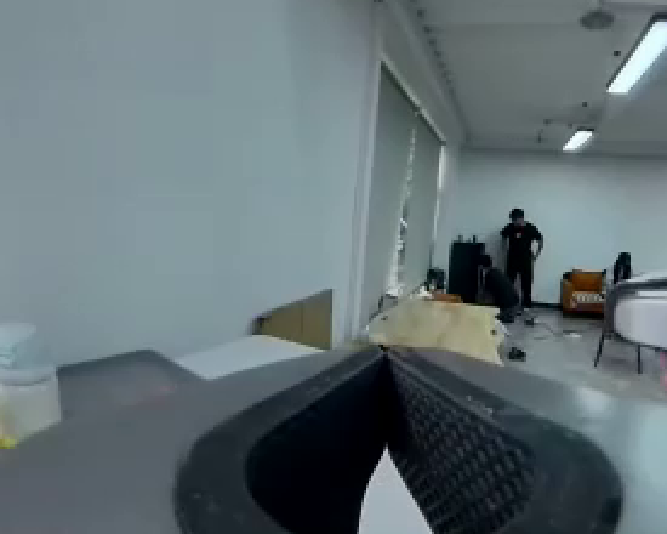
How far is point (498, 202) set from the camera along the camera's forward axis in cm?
470.4

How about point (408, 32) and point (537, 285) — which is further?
point (537, 285)

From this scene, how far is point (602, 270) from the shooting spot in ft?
14.14

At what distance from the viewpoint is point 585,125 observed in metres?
3.66

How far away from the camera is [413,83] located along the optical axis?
2928 millimetres

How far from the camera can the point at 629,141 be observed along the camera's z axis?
399.3 cm

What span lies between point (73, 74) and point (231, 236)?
62.7 cm

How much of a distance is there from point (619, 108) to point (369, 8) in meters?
3.01

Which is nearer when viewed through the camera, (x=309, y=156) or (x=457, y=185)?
(x=309, y=156)

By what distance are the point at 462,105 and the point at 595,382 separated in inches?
128.96

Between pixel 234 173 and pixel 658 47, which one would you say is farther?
pixel 658 47

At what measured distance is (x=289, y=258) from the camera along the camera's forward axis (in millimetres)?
1429

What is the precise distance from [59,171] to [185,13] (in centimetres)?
49.1

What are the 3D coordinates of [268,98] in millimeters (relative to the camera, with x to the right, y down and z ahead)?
(-228, -548, 1119)

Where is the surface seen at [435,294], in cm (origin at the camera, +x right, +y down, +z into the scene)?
(120.2, 35.9, 433.5)

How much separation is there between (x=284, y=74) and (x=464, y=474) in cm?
132.0

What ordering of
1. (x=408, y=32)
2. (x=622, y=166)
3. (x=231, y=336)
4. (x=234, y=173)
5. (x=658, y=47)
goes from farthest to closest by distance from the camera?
(x=622, y=166) > (x=408, y=32) > (x=658, y=47) > (x=231, y=336) > (x=234, y=173)

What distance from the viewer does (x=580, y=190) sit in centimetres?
424.3

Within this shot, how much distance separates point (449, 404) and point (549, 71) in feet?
11.75

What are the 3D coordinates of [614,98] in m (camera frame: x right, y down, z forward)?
(2.680, -1.477, 2.620)

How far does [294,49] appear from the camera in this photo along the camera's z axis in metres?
1.18

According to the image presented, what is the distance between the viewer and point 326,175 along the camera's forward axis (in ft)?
5.22

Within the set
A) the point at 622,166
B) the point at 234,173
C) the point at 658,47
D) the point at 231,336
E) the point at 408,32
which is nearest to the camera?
the point at 234,173
